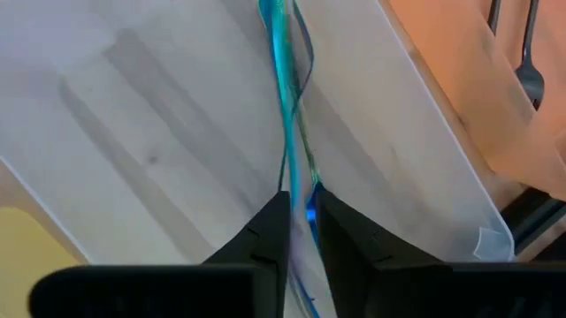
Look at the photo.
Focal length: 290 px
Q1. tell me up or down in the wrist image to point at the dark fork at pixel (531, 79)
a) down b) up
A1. b) up

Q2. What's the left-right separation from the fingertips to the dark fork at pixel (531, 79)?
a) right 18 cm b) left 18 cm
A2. a) right 18 cm

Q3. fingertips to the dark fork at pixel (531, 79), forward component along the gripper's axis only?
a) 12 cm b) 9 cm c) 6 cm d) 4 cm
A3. a) 12 cm

